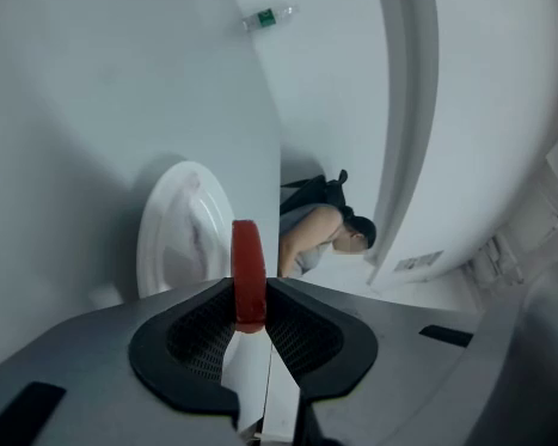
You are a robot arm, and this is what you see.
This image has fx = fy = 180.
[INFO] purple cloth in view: no
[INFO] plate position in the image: <173, 226>
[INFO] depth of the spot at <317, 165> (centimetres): 102.5
